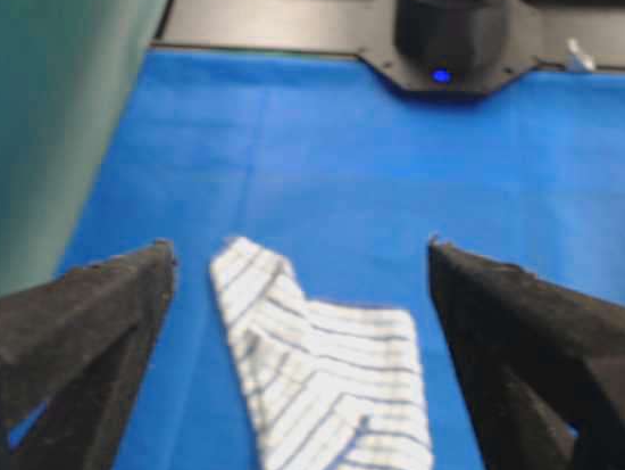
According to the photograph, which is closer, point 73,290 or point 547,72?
point 73,290

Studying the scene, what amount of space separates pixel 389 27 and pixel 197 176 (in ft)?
0.964

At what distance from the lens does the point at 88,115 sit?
0.718 m

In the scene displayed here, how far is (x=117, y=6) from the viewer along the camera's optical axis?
774 millimetres

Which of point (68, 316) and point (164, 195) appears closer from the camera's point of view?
point (68, 316)

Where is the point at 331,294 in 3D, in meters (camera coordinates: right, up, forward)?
(0.016, -0.052, 0.635)

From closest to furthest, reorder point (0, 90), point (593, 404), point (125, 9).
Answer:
point (593, 404) → point (0, 90) → point (125, 9)

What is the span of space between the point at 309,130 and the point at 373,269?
19.4 centimetres

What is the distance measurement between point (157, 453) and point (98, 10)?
17.65 inches

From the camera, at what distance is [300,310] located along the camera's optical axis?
625mm

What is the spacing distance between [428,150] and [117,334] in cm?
64.0

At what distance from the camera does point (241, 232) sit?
26.88 inches

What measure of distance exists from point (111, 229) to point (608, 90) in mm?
544

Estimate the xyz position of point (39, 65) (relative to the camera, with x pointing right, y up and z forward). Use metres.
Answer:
(-0.241, 0.150, 0.629)

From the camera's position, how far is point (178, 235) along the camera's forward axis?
2.237ft

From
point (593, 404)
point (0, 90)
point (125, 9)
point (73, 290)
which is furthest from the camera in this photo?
point (125, 9)

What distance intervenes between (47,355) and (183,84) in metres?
0.757

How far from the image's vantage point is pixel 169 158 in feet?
2.458

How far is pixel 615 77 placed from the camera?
0.796m

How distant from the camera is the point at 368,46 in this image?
2.708 ft

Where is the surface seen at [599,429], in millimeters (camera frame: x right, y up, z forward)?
(35, -24, 89)

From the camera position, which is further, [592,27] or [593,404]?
[592,27]

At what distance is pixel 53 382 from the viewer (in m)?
0.105
